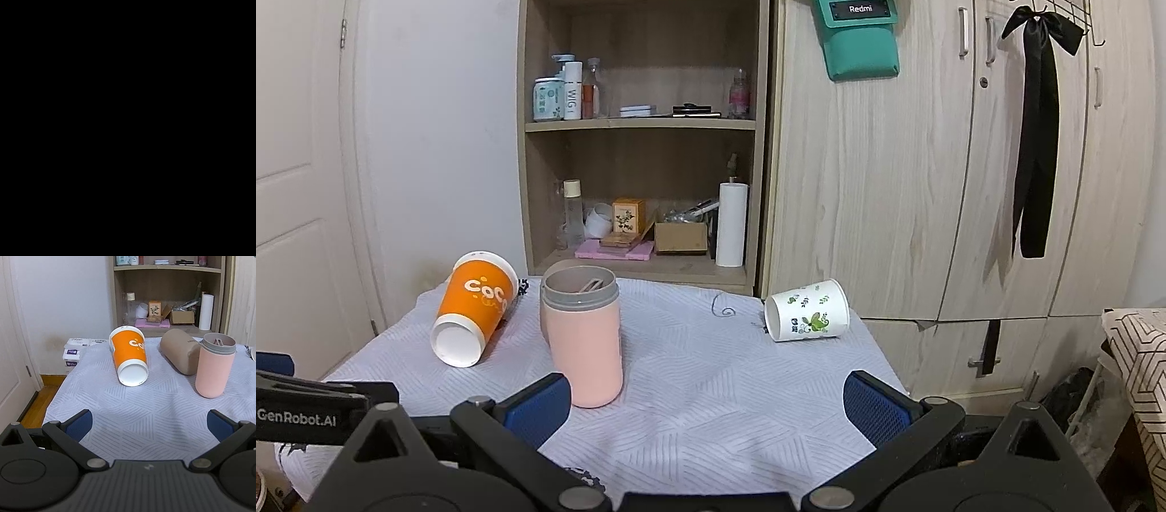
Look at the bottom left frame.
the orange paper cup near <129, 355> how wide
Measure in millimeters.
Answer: 69 millimeters
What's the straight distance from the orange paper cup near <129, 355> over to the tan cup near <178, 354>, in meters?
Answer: Estimated: 0.101 meters.
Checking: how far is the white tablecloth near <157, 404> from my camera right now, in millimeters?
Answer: Around 319 millimeters.
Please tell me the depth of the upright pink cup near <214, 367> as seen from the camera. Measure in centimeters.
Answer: Approximately 28.6 centimeters.
